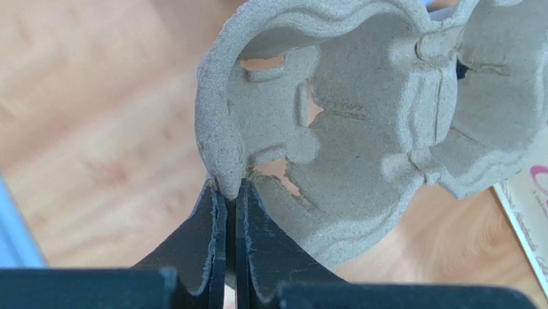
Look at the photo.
**Work out which of the surface at (231, 185) and the surface at (403, 154) is closer to the camera.**
surface at (231, 185)

**What's the camera depth reading for the surface at (421, 60) in cm? Roughly is fine.**
15

**Is the surface at (417, 70) nearer to the point the photo was taken from than the surface at (202, 6)? Return a boolean.**
true

**How far is the surface at (116, 83) to the surface at (421, 60) in cm? Roughly is fine.**
38

**Let me know the depth of the surface at (86, 111). [cm] Roughly is fine.**
45

**Can you estimate how far the surface at (202, 6) is from the surface at (231, 185) in cm? Roughly is fine.**
39

**What is the distance between the surface at (86, 111) and the surface at (403, 154), measured point to point in cm? Roughly is fine.**
38

